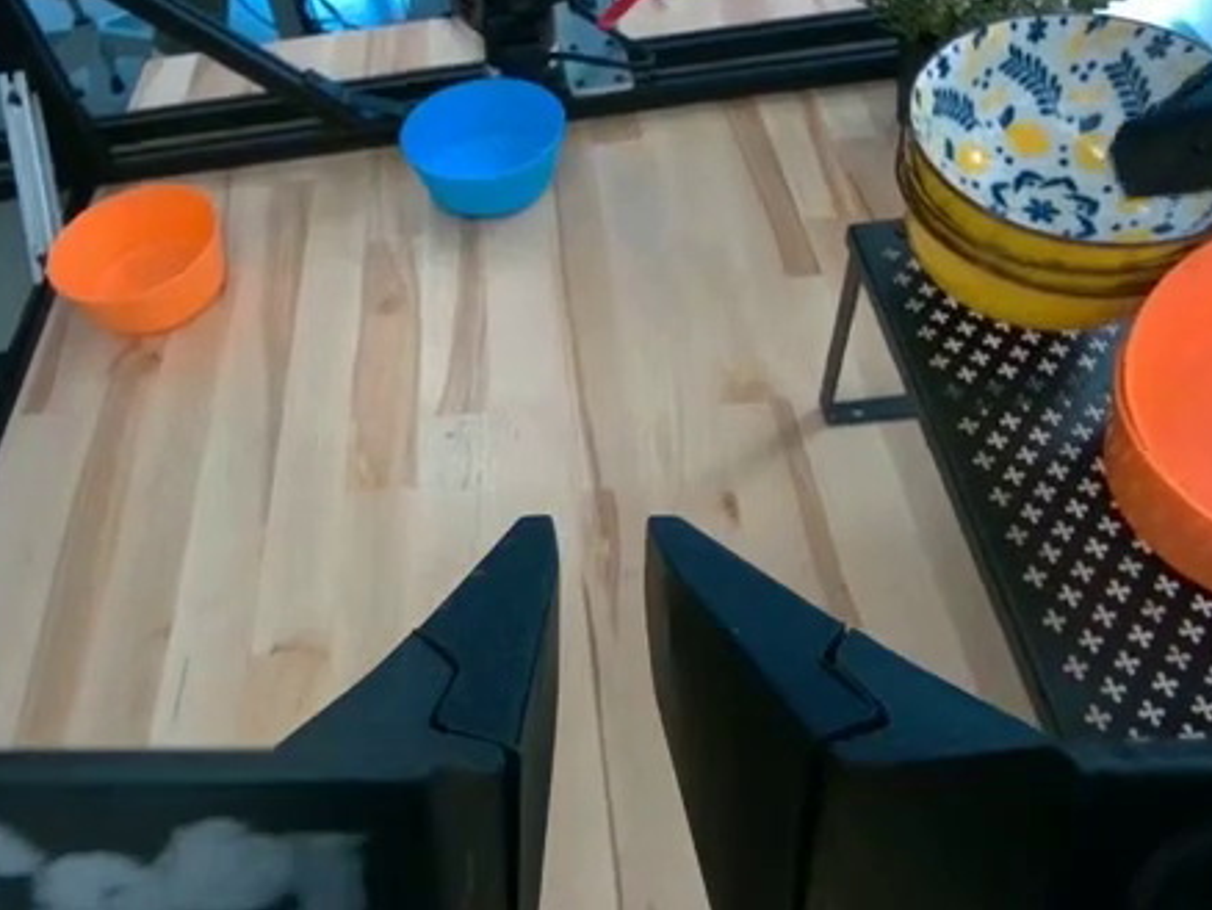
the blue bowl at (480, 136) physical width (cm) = 11
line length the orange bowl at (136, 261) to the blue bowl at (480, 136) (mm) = 267
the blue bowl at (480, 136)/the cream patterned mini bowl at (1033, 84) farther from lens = blue bowl
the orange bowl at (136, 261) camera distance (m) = 0.65
